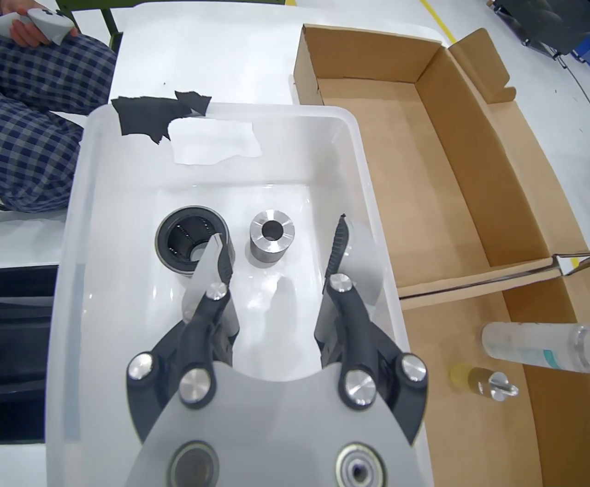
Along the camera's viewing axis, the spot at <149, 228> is 22.6 centimetres out.
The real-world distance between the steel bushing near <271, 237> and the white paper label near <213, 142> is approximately 9.7 centimetres.
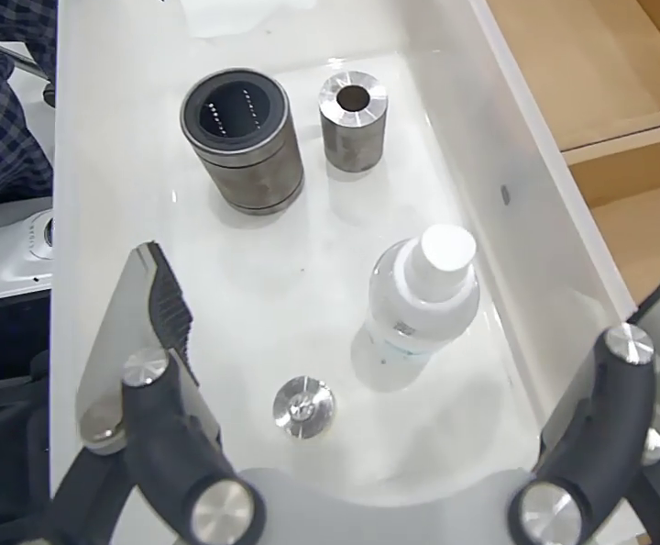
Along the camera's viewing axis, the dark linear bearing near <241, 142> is 20.6 centimetres out.
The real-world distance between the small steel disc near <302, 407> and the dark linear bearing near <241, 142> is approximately 13.7 centimetres.
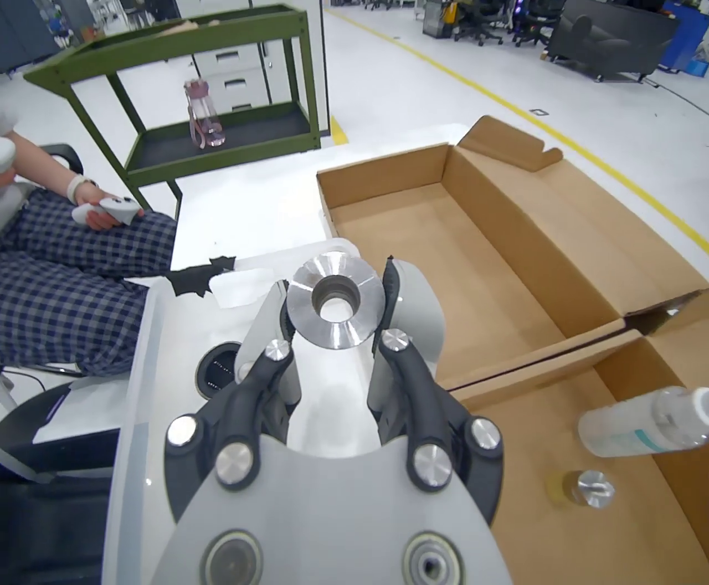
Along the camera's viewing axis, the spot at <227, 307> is 29.6 centimetres out.
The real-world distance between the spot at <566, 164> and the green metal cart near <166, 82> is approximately 387.8 centimetres.
